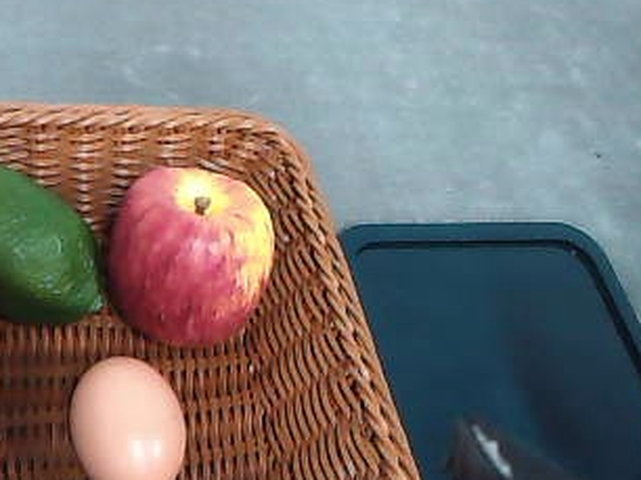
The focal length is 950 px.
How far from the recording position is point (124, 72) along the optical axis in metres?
0.53

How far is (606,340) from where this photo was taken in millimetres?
520

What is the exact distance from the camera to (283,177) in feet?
1.46

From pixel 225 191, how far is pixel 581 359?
219mm

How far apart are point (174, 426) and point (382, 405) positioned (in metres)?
0.08

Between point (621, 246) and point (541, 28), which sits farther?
point (541, 28)

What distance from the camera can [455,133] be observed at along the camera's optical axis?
0.59 m

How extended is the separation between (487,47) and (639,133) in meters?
0.11

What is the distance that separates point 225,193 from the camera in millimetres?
398

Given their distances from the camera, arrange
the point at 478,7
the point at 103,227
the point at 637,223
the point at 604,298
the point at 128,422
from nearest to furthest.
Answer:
the point at 128,422 < the point at 103,227 < the point at 604,298 < the point at 637,223 < the point at 478,7

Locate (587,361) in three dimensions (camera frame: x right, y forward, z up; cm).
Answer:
(13.5, 50.7, -6.2)

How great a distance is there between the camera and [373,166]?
54.9 centimetres

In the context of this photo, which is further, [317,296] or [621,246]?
[621,246]

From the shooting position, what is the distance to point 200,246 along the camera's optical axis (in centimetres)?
37.6

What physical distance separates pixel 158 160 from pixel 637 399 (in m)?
0.27

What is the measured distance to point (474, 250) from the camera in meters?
0.53

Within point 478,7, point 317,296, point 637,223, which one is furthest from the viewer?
point 478,7

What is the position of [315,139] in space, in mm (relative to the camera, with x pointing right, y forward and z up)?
(-3, 548, 58)

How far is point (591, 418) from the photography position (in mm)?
485

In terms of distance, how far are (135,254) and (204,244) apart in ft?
0.10

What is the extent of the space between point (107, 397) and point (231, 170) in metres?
0.14

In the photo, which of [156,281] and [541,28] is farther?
[541,28]

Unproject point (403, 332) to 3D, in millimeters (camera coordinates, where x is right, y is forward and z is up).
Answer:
(41, 481, -46)
